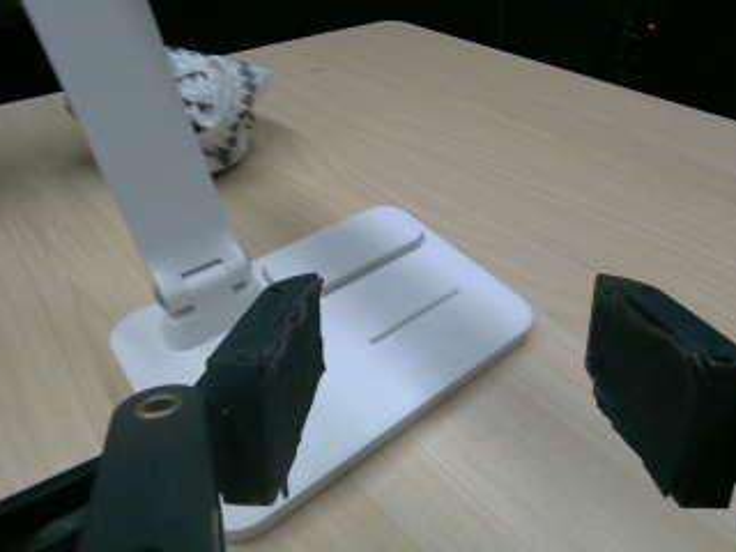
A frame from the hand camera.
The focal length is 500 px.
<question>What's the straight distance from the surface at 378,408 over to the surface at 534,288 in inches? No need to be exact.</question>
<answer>About 5 inches.</answer>
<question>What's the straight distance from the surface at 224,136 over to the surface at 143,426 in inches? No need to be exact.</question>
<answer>About 13 inches.</answer>
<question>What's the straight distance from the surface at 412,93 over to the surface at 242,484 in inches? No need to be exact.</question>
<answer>About 19 inches.</answer>
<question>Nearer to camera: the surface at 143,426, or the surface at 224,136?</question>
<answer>The surface at 143,426.</answer>
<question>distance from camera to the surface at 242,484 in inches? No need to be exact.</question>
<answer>About 3 inches.</answer>
